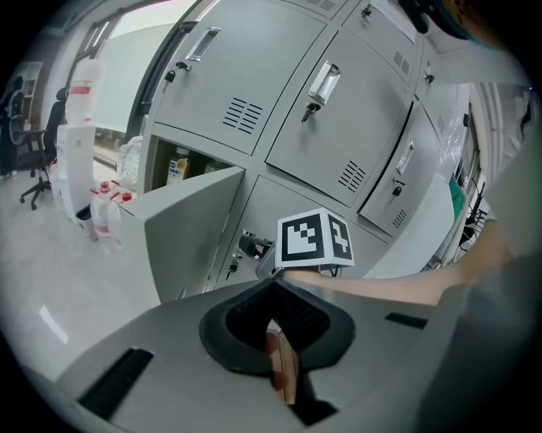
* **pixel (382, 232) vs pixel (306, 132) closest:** Pixel (306, 132).
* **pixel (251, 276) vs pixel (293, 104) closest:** Pixel (293, 104).
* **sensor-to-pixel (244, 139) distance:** 0.242 m.
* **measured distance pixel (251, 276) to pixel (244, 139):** 0.416 m.
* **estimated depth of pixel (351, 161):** 0.266 m.
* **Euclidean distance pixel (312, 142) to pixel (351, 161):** 0.114 m.
